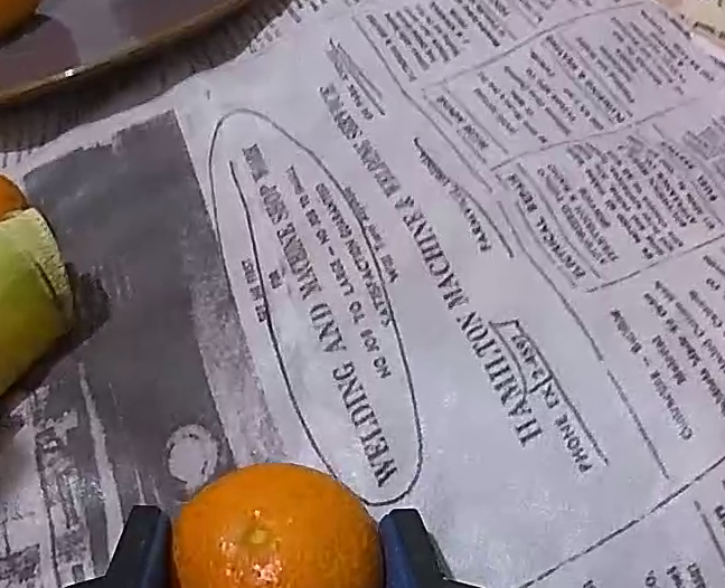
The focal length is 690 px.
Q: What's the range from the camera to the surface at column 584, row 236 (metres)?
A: 0.160
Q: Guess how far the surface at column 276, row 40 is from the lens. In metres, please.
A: 0.227
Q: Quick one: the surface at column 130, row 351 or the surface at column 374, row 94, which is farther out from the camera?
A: surface at column 374, row 94
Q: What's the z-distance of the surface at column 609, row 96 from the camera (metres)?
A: 0.192
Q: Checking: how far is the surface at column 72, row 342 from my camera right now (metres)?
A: 0.165
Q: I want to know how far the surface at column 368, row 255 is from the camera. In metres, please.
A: 0.165
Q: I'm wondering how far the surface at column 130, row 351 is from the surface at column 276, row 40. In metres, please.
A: 0.125
